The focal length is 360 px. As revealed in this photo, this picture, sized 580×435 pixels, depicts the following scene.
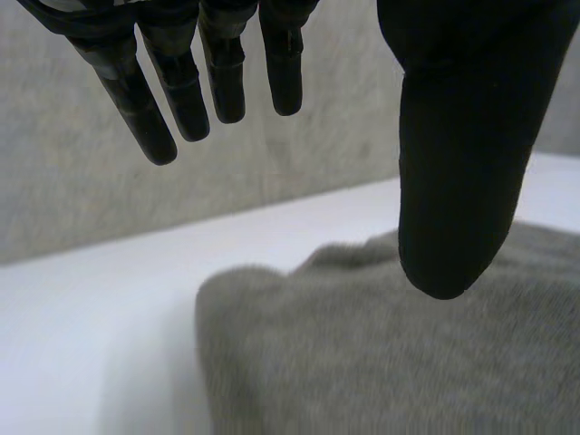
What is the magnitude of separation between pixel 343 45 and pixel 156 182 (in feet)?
1.324

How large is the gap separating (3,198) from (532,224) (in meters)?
0.713

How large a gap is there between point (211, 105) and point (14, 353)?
41.5cm

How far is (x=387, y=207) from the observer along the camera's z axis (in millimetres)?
583

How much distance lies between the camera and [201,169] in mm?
597

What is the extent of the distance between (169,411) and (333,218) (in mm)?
376

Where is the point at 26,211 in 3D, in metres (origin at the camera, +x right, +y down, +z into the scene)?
(-0.389, -0.013, 0.519)

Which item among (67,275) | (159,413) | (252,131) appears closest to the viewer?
(159,413)

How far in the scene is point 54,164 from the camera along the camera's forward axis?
0.515 meters

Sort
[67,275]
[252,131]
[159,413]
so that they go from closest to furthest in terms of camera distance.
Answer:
1. [159,413]
2. [67,275]
3. [252,131]

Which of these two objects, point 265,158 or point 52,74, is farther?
point 265,158

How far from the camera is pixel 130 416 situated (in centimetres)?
23.5

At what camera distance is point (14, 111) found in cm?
48.1

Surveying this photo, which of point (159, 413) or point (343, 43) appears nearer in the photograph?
point (159, 413)

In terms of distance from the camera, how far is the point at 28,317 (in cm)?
37.5

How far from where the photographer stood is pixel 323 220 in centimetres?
55.2

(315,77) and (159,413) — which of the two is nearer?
(159,413)

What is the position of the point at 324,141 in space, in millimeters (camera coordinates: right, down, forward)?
(64, -148, 670)

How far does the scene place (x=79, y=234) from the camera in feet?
1.815

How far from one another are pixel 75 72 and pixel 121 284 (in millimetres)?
308

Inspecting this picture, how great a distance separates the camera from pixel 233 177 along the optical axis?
0.622 m

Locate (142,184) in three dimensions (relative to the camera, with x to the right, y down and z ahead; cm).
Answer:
(-23.8, -5.8, 56.9)

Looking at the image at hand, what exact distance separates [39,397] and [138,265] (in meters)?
0.220
